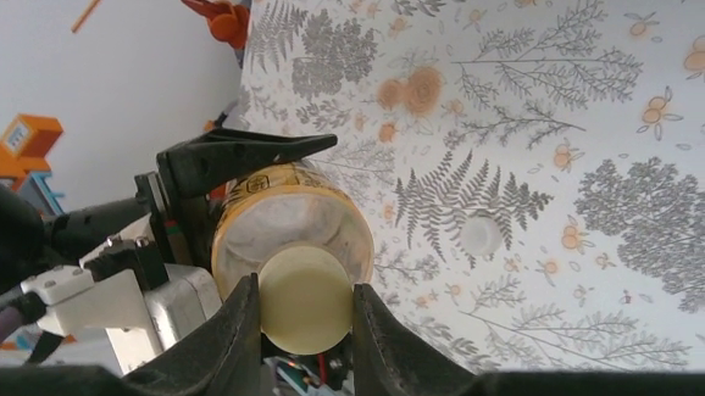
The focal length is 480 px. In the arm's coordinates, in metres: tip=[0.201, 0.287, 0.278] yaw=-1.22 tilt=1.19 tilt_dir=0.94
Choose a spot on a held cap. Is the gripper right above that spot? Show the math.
Held cap: at (304, 299)
Going straight down, the gripper lands at: (650, 261)
Gap right in the picture ≈ 0.007 m, after correcting for the viewing angle (in raw pixels, the point is left of the landing spot)
Gap up in the picture ≈ -0.002 m
Picture right, in the arm's axes = (cos(yaw), sin(yaw)) = (cos(-1.22), sin(-1.22)) = (0.344, -0.939)
Picture up, in the arm's axes = (-sin(yaw), cos(yaw)) = (0.939, 0.344)
Move = gap right · picture right + gap up · picture up = 0.007 · (0.344, -0.939) + (-0.002) · (0.939, 0.344) = (0.001, -0.007) m
Target = tip + move = (0.201, 0.287) + (0.001, -0.007) = (0.202, 0.280) m
Length of the move = √(0.001² + (-0.007)²) = 0.007 m
Lined up (within 0.02 m)? 0.007 < 0.02, so yes
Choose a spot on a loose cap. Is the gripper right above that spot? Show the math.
Loose cap: at (479, 232)
Going straight down, the gripper lands at: (650, 261)
Gap right in the picture ≈ -0.125 m
Gap up in the picture ≈ 0.018 m
Picture right, in the arm's axes = (cos(yaw), sin(yaw)) = (cos(-1.22), sin(-1.22)) = (0.344, -0.939)
Picture up, in the arm's axes = (-sin(yaw), cos(yaw)) = (0.939, 0.344)
Move = gap right · picture right + gap up · picture up = -0.125 · (0.344, -0.939) + 0.018 · (0.939, 0.344) = (-0.026, 0.124) m
Target = tip + move = (0.201, 0.287) + (-0.026, 0.124) = (0.175, 0.411) m
Length of the move = √((-0.026)² + 0.124²) = 0.127 m
Lined up (within 0.02 m)? 0.127 ≥ 0.02, so no
